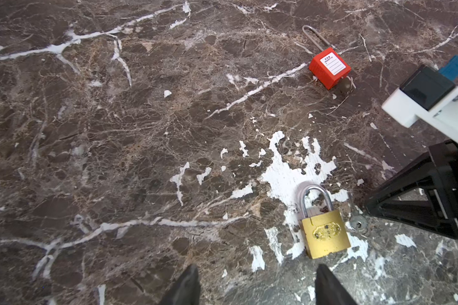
The horizontal offset in the image from the tool tip to the small silver key at (358, 224) is 12.7 centimeters to the right.
The end effector points straight at the red padlock at (329, 68) after shifting 10.7 centimeters to the right and 6.3 centimeters up.
In camera coordinates, the small silver key at (358, 224) has a depth of 24.9 centimeters.
In this image, the depth of the red padlock at (329, 68) is roughly 29.0 centimeters.
